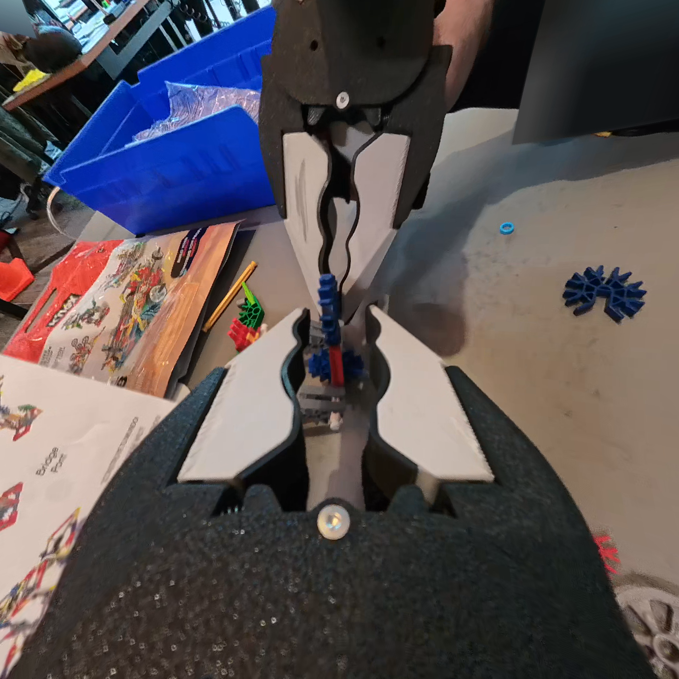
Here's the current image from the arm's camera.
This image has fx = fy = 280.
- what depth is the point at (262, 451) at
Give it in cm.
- 6.7 cm
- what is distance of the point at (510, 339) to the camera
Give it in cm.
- 18.5 cm
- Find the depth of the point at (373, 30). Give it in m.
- 0.120 m
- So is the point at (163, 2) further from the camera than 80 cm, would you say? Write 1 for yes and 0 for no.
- 1
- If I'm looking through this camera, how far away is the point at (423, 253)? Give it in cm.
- 23.5 cm
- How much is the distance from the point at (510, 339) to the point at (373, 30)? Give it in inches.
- 6.9 in
